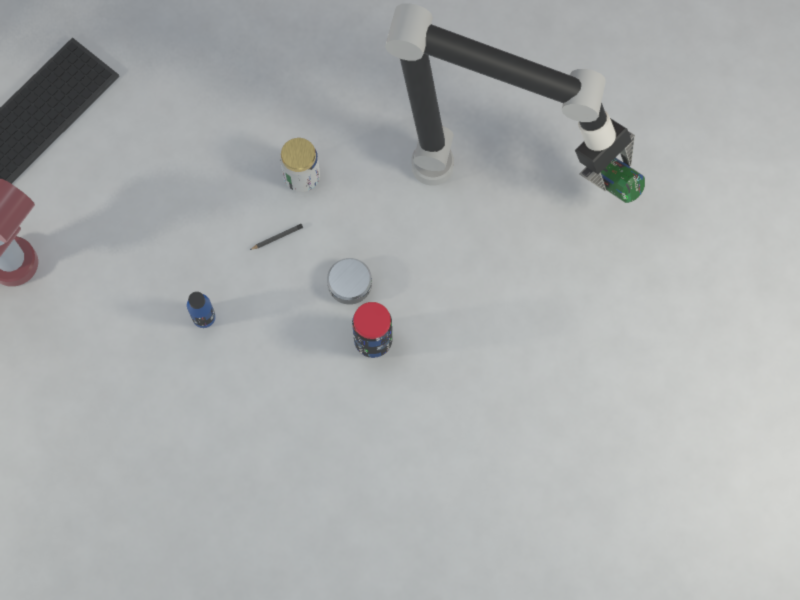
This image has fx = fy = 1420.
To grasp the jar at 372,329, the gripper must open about 0.07 m.
